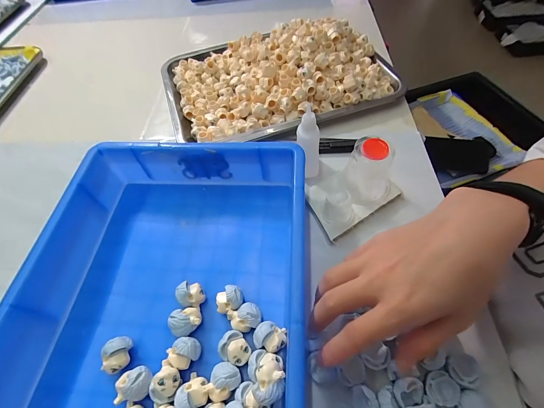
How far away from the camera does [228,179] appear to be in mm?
347

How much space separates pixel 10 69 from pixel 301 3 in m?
0.62

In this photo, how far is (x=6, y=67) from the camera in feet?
1.73

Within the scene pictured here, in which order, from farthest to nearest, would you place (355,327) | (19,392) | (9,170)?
(9,170) → (19,392) → (355,327)

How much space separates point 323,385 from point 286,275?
96 millimetres

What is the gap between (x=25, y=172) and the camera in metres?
0.38

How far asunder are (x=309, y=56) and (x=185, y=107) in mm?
200

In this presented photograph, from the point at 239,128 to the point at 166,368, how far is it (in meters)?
0.29

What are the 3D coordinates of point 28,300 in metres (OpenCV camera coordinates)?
(-0.209, 0.083, 0.238)

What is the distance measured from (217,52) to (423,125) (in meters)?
0.49

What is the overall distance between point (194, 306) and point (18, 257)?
0.772 feet

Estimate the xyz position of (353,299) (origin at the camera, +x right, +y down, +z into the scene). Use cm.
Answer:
(5.7, 6.7, 19.4)

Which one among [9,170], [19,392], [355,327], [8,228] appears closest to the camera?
[355,327]

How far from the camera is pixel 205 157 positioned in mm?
318

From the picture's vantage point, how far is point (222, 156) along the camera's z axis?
315 millimetres

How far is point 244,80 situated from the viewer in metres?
0.45

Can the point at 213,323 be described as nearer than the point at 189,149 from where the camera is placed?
Yes

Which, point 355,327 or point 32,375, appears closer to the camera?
point 355,327

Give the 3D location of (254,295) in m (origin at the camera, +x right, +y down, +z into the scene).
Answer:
(-0.018, 0.091, 0.276)

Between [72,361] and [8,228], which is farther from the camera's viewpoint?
[8,228]

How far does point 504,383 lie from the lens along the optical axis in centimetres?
22.5

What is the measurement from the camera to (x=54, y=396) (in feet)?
0.78

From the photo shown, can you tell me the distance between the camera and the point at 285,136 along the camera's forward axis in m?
0.39
